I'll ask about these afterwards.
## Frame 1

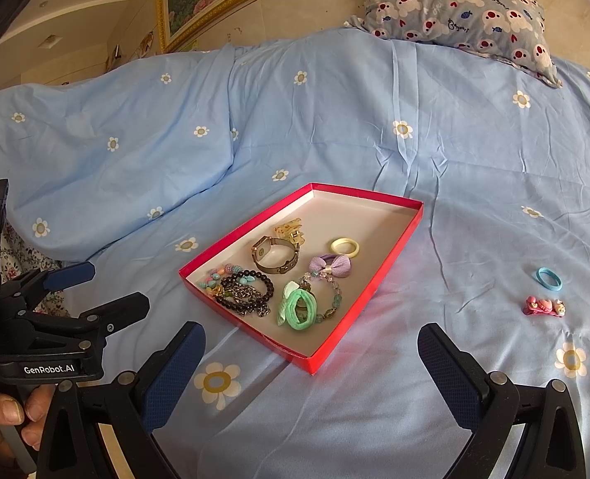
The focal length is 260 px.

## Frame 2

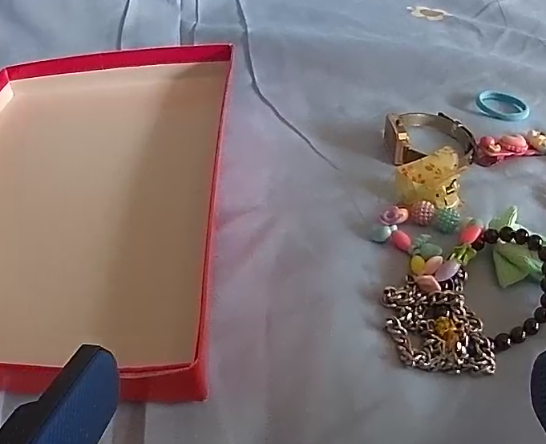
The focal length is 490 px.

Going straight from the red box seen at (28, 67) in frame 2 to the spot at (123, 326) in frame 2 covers 11.0 inches.
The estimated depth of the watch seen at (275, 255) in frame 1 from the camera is 13.2 inches.
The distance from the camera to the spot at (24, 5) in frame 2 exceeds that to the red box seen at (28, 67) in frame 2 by 4.3 inches.
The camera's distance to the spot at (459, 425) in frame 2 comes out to 6.6 inches.
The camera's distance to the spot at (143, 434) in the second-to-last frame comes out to 1.6 inches.
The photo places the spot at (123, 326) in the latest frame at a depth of 8.6 inches.
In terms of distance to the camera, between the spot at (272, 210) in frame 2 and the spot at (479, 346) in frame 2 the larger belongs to the spot at (272, 210) in frame 2.
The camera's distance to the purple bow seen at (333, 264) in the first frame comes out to 11.0 inches.
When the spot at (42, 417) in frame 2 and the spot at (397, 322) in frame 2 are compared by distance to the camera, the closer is the spot at (42, 417) in frame 2.
